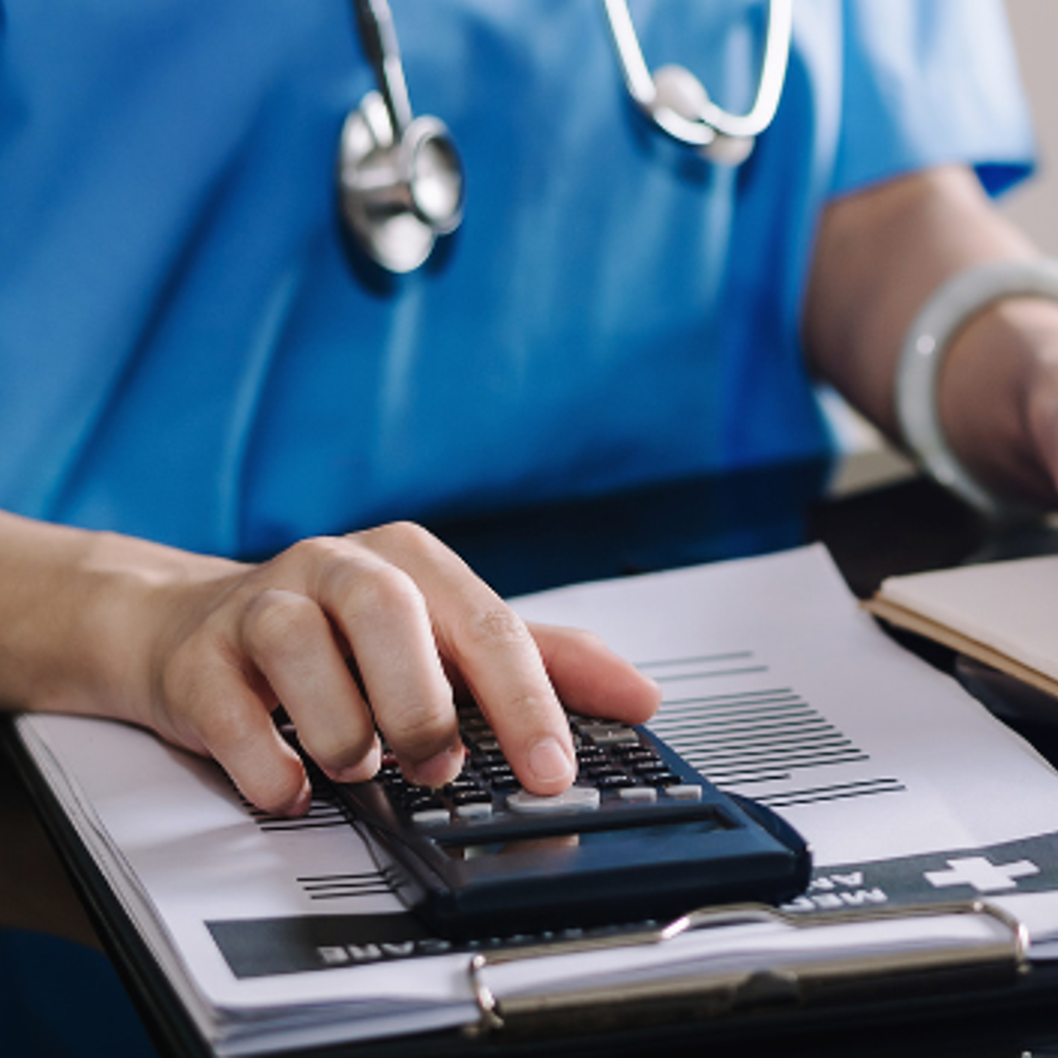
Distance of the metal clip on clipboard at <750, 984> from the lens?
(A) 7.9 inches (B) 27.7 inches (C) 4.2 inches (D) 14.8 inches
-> B
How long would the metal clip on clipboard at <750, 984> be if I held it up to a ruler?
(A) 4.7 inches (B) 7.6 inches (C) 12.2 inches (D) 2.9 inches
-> A
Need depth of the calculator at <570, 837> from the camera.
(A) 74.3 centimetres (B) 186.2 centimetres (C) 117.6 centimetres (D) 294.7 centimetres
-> A
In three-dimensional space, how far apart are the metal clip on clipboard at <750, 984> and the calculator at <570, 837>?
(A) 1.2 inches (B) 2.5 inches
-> B
